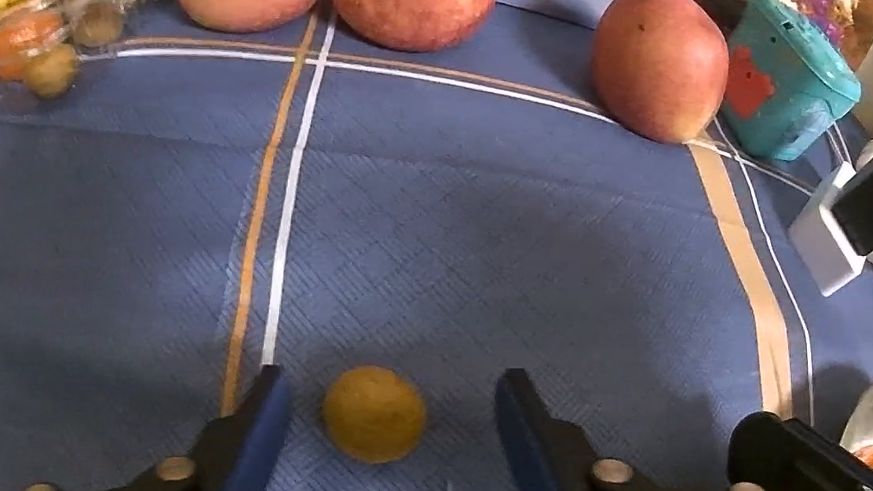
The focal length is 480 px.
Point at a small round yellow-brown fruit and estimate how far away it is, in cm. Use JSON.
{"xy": [374, 413], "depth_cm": 11.4}
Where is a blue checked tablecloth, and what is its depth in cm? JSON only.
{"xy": [420, 207], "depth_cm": 16.6}
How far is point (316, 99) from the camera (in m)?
0.184
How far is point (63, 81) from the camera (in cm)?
16.0
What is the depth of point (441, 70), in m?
0.207
